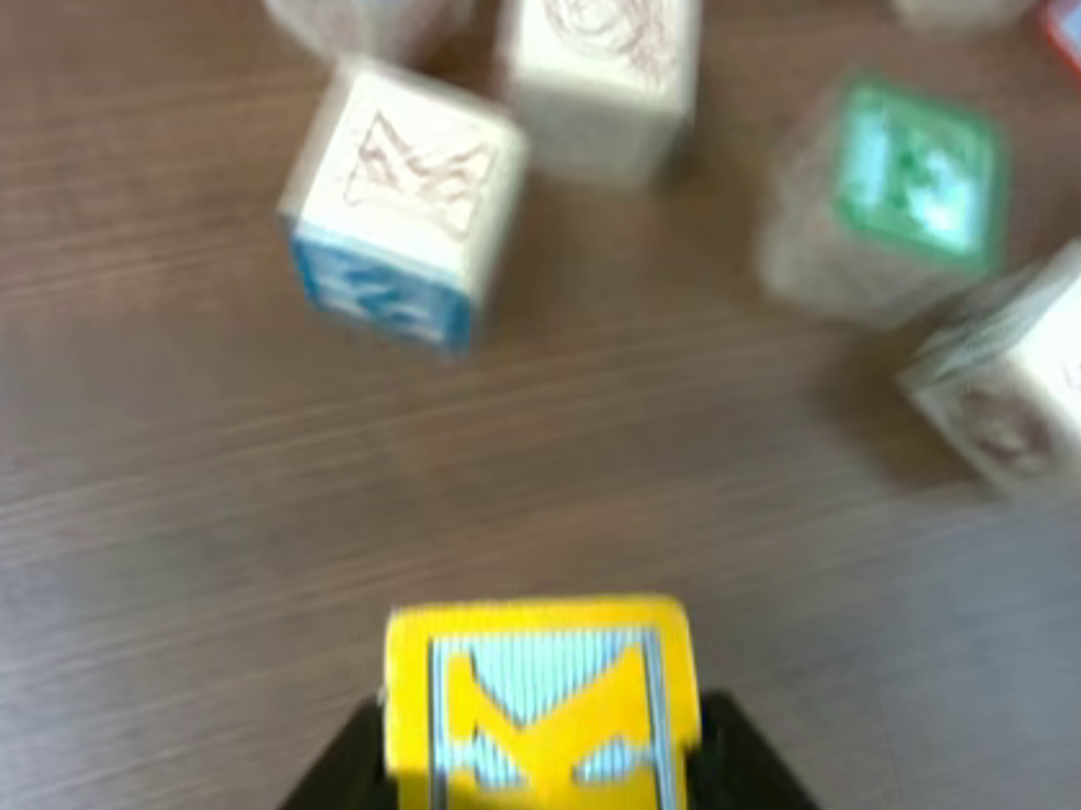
The pale whitish cube at (401, 202) width in mm? A rough figure will do. Answer in JSON.
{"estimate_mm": 34}
